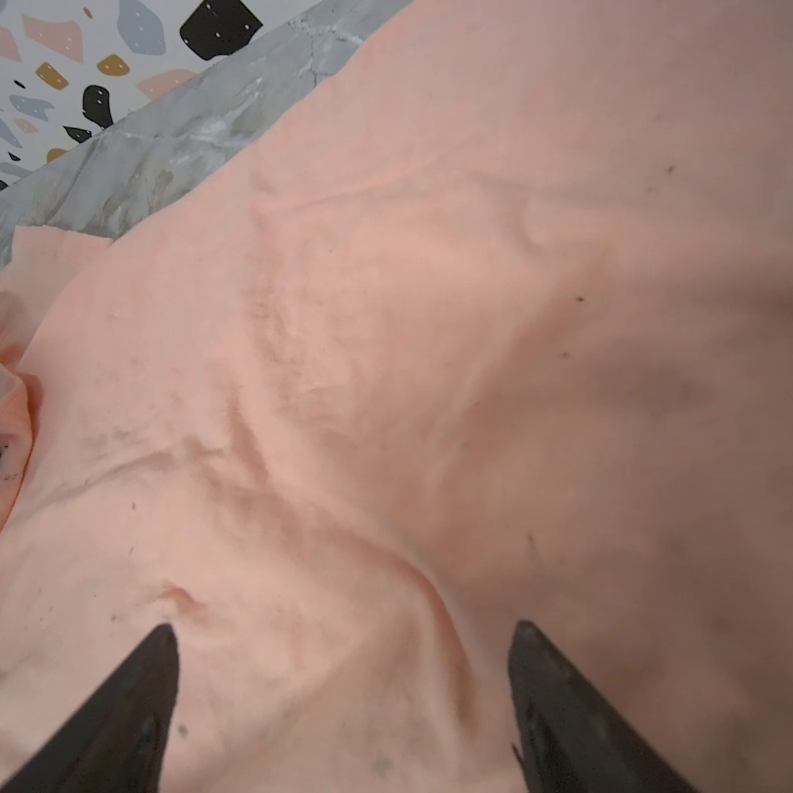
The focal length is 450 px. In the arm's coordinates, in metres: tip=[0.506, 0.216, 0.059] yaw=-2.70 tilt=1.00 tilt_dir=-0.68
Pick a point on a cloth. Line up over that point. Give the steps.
Cloth: at (545, 348)
Going straight down, the gripper lands at: (412, 632)
Error right in the image ≈ 0.046 m
Error up in the image ≈ 0.067 m
Image right, in the arm's axes = (cos(yaw), sin(yaw)) = (cos(-2.70), sin(-2.70)) = (-0.904, -0.427)
Image up, in the arm's axes = (-sin(yaw), cos(yaw)) = (0.427, -0.904)
Move = error right * image right + error up * image up = 0.046 * (-0.904, -0.427) + 0.067 * (0.427, -0.904) = (-0.013, -0.080) m
Goal = tip + move = (0.506, 0.216) + (-0.013, -0.080) = (0.493, 0.136) m
Length of the move = sqrt((-0.013)^2 + (-0.080)^2) = 0.081 m
Already lined up (within 0.02 m)? 0.081 >= 0.02, so no
